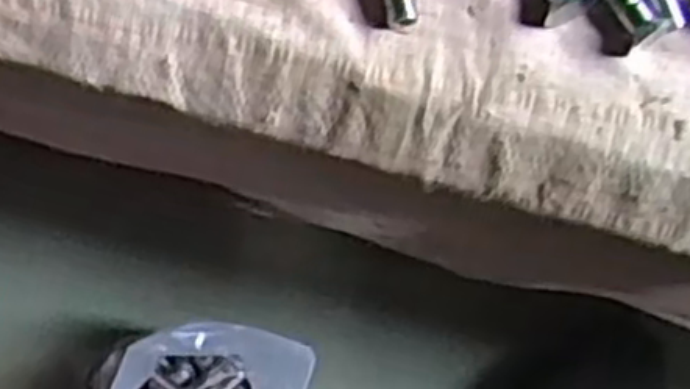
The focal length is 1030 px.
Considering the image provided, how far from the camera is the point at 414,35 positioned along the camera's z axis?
39.4cm

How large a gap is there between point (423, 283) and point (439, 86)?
0.971ft

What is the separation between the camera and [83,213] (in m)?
0.647

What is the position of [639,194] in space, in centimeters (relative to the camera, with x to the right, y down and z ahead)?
(11.6, 0.0, 41.8)

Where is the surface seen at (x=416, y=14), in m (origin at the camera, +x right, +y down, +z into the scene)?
(0.026, -0.066, 0.387)

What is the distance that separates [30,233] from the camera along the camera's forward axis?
0.644m

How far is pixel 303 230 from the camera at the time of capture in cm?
67.1

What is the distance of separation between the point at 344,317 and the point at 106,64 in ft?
1.061

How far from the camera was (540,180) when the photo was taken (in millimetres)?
417

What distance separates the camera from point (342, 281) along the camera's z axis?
0.668 meters

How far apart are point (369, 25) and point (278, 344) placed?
0.164 m

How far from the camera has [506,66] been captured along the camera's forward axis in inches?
15.68

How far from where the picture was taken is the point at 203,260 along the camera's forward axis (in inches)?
26.09

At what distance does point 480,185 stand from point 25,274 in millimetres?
337

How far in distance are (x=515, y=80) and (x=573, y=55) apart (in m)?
0.026

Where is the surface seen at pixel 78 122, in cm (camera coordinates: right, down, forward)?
(-14.7, -3.9, 56.2)

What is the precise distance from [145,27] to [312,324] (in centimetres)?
32.5

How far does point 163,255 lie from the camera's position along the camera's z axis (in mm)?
657
